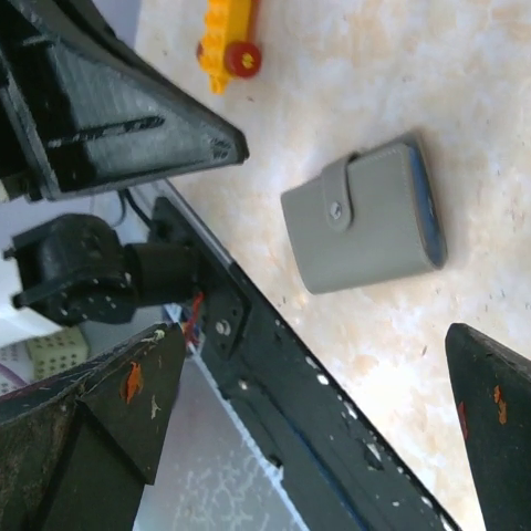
- Would turning the camera to the left make the grey card holder at column 362, row 220 drift toward the edge of the frame?
- yes
- Viewed in portrait after a clockwise quarter-turn, does the grey card holder at column 362, row 220 lie toward the top or bottom?
- bottom
